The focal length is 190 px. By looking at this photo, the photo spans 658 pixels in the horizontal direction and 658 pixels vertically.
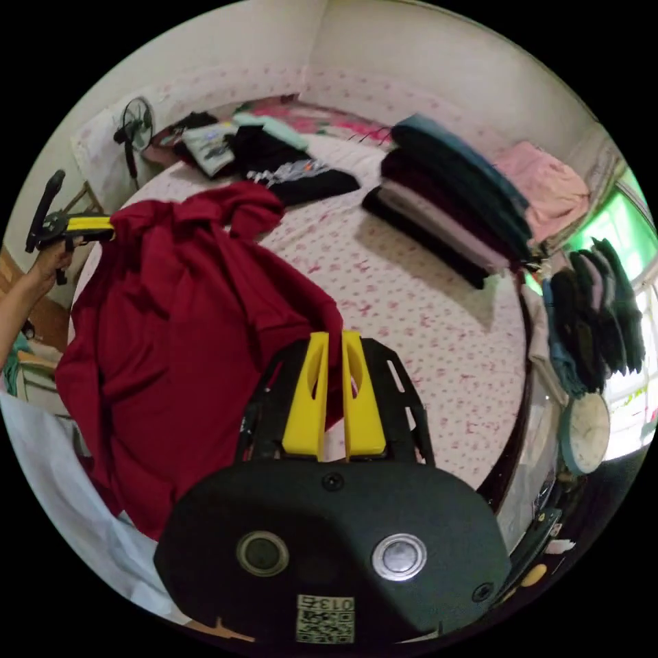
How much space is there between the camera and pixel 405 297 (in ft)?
1.037

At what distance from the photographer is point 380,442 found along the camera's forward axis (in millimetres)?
60

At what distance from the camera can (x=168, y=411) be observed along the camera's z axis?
18.1cm

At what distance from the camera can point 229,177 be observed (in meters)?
0.349

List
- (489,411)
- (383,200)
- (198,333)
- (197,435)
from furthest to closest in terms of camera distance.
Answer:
(383,200) → (489,411) → (198,333) → (197,435)

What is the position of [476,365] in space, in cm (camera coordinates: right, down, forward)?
(27.7, 6.1, 30.0)

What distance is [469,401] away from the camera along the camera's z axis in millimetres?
273

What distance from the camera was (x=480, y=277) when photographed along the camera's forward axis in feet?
1.136

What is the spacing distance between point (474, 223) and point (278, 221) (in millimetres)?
364

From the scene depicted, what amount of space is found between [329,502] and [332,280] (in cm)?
29.1

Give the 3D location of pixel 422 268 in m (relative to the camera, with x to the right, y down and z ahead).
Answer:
(0.187, -0.133, 0.350)

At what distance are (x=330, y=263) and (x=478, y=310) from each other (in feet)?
1.110

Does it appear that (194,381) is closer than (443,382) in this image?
Yes

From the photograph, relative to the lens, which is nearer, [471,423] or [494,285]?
[471,423]

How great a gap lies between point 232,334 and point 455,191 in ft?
1.383

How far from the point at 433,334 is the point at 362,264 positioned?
0.174 meters

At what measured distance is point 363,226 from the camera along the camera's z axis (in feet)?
1.172

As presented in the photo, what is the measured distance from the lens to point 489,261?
0.297m

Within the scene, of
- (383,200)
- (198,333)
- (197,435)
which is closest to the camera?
(197,435)

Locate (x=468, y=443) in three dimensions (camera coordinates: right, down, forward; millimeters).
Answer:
(239, 190, 246)

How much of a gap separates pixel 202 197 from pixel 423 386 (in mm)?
520

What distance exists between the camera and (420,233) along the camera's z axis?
1.159ft

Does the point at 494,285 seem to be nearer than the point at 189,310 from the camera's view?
No
